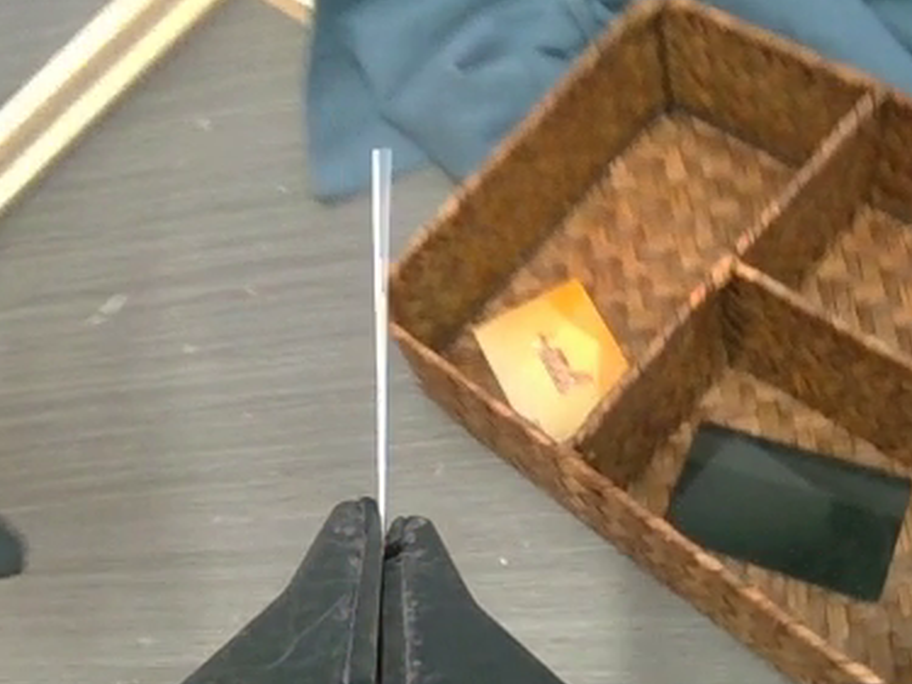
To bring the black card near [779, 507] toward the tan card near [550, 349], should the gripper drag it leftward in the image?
Yes
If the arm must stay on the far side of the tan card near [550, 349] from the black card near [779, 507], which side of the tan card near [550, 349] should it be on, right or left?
Left
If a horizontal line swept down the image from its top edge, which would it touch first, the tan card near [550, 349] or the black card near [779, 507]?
The tan card
